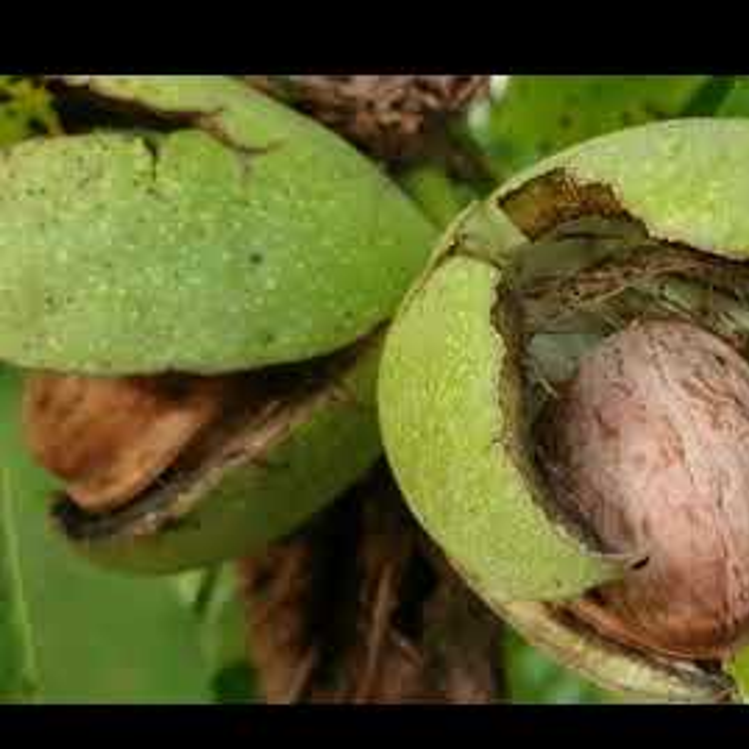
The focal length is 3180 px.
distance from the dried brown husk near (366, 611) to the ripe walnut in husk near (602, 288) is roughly 2.7 inches
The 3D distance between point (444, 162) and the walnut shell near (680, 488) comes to 3.5 inches.
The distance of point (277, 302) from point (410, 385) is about 1.2 inches.
